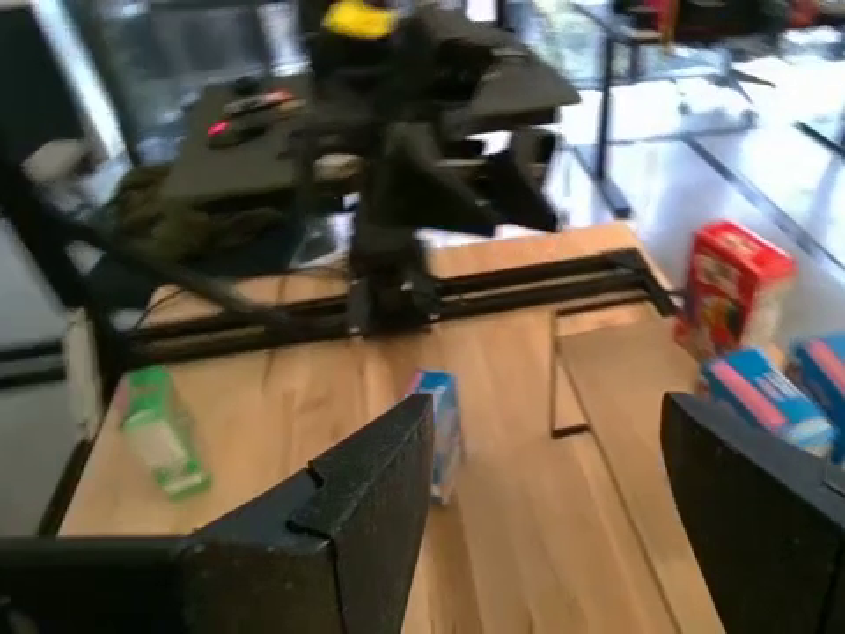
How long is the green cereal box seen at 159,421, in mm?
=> 141
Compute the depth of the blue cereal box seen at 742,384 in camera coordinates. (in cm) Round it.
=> 33
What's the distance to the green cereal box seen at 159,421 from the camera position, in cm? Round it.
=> 53
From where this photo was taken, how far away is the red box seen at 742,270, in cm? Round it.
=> 44
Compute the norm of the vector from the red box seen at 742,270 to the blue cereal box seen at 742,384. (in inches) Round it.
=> 5
